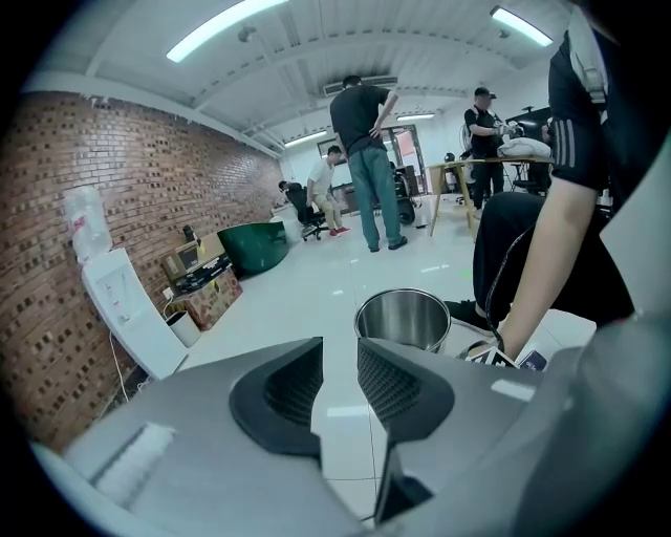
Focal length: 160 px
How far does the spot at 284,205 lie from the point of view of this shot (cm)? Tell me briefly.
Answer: The distance between the lens and the spot at 284,205 is 342 cm.
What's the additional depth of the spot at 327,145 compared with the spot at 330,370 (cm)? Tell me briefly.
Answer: Depth-wise, the spot at 327,145 exceeds the spot at 330,370 by 363 cm.
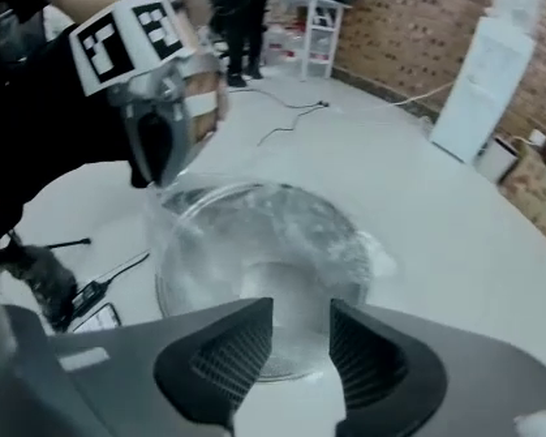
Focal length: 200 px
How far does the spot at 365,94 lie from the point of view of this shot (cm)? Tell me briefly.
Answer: The distance between the lens and the spot at 365,94 is 145 cm.
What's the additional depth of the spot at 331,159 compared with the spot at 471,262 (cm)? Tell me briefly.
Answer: Depth-wise, the spot at 331,159 exceeds the spot at 471,262 by 32 cm.
